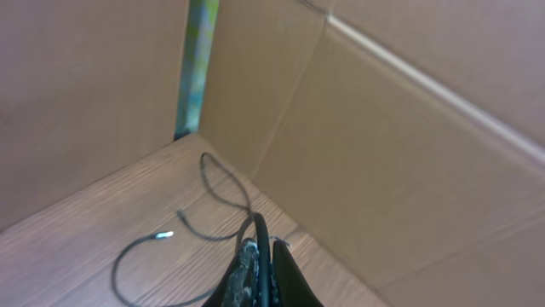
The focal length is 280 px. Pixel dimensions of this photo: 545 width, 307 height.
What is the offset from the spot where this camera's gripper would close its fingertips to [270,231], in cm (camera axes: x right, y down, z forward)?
(0.1, 14.8, 54.7)

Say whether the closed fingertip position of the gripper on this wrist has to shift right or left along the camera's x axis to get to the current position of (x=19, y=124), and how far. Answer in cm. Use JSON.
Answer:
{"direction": "left", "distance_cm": 36.3}

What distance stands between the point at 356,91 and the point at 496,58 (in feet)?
0.56

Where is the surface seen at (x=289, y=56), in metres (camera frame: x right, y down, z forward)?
(0.033, -0.166, 0.478)

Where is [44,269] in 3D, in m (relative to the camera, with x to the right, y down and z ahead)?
(-0.387, 0.200, 0.470)

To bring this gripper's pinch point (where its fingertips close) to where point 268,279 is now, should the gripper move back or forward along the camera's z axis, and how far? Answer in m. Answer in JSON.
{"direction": "back", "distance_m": 0.022}

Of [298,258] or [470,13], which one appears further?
[298,258]

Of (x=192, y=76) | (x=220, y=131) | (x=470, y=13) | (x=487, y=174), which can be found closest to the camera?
(x=470, y=13)

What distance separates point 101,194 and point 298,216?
1.433 ft

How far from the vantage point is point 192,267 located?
1.775 feet

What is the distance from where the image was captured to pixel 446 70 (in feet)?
1.14

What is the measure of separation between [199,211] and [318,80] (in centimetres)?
38.2

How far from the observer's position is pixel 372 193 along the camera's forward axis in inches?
19.76

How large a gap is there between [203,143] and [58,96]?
0.37 m

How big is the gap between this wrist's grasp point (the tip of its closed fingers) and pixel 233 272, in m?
0.03

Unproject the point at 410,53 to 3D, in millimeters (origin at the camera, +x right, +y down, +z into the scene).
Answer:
(186, -131, 362)

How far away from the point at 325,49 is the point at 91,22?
1.125ft

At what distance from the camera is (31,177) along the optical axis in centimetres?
46.4

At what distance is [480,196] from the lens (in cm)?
38.8

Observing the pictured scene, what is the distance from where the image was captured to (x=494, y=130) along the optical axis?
0.34 m

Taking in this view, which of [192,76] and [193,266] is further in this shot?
[192,76]

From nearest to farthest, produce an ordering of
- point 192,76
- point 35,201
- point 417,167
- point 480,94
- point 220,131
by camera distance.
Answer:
point 480,94, point 417,167, point 35,201, point 192,76, point 220,131

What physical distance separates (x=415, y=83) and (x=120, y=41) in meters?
0.45

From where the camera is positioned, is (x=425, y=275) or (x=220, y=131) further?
(x=220, y=131)

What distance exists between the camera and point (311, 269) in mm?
609

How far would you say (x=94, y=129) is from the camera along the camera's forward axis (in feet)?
1.65

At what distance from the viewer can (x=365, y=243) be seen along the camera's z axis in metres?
0.57
